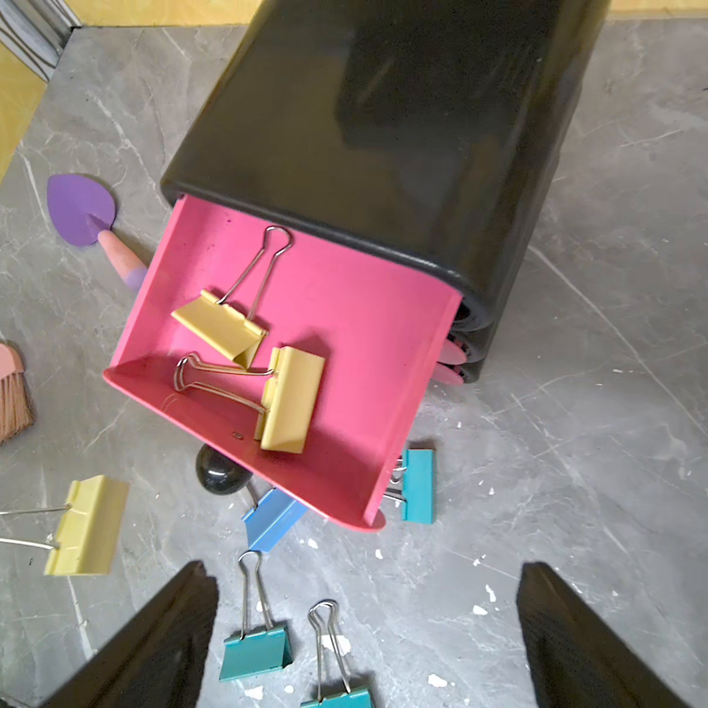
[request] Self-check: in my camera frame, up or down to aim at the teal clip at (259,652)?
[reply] down
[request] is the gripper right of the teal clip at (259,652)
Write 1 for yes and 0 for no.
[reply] 1
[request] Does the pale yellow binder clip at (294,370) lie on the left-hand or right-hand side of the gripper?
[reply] left
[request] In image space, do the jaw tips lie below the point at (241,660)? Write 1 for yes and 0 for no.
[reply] 0
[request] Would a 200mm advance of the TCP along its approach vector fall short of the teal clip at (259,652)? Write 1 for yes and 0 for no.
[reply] 0
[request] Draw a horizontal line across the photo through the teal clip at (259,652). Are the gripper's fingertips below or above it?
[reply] above
